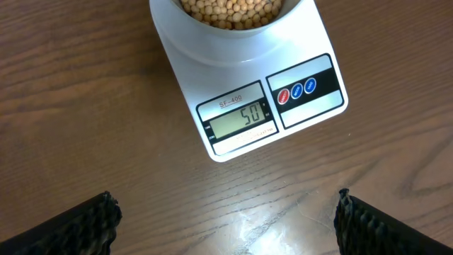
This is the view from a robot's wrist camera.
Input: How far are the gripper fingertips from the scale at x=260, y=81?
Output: 0.153 metres
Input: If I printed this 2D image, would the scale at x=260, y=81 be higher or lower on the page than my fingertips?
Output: higher
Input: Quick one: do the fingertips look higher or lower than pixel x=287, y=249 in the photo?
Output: higher
